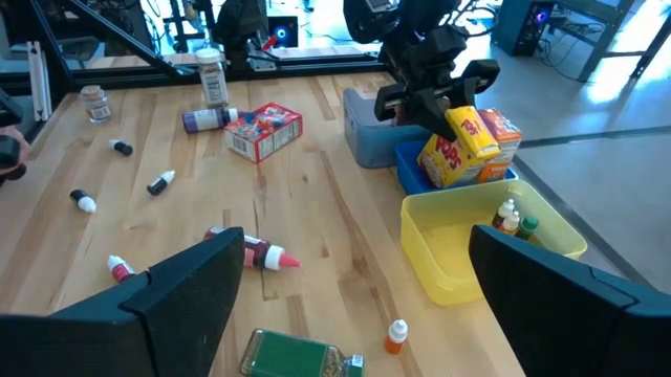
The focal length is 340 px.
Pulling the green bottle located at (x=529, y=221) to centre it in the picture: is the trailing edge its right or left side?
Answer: right
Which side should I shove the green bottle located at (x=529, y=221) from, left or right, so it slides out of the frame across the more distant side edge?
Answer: right
